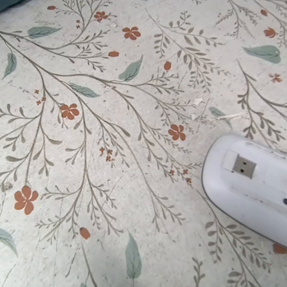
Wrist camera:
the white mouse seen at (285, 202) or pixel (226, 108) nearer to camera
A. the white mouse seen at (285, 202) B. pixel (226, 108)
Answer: A.
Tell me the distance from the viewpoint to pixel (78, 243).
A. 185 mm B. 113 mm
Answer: A.
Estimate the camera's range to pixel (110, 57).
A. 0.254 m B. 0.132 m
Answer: A.
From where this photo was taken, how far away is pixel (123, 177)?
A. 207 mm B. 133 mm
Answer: A.
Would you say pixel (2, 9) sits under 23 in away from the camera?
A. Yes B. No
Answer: A.
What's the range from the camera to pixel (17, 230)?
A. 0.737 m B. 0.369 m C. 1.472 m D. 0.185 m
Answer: D.
